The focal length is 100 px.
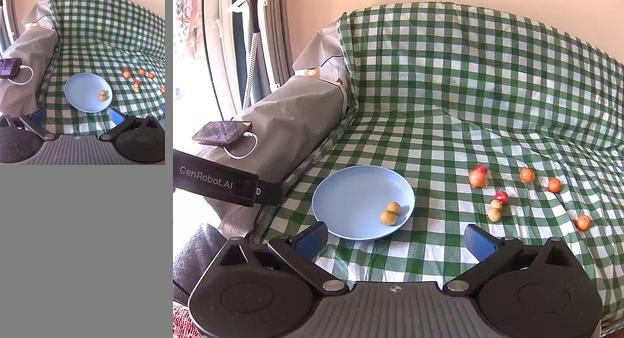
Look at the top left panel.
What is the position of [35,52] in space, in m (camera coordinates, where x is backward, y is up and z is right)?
(-0.326, 0.119, -0.180)

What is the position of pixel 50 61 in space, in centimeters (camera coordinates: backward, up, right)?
(-48.0, 11.4, -16.6)

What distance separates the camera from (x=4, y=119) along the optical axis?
0.222 feet

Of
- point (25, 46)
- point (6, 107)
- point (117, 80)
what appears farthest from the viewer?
point (117, 80)

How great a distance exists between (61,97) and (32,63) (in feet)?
0.55

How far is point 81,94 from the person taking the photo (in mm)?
386

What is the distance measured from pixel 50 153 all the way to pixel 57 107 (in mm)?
308

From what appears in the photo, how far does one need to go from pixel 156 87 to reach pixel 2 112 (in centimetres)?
72.1

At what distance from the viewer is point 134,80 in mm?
494

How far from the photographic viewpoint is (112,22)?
57.6cm

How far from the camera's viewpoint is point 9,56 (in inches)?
9.95

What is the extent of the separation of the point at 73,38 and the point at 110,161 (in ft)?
2.27

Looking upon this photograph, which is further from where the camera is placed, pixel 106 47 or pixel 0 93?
pixel 106 47

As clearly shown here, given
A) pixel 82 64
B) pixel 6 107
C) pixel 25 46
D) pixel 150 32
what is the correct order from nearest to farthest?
pixel 6 107
pixel 25 46
pixel 82 64
pixel 150 32

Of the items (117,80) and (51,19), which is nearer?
(117,80)

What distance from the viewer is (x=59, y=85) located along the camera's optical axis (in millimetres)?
406

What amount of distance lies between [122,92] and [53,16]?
62.0 centimetres

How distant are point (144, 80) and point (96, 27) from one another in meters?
0.48

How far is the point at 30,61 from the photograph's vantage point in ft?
0.95

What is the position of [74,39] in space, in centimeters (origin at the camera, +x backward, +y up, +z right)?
(-63.0, 30.7, -5.3)

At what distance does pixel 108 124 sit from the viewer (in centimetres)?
32.2
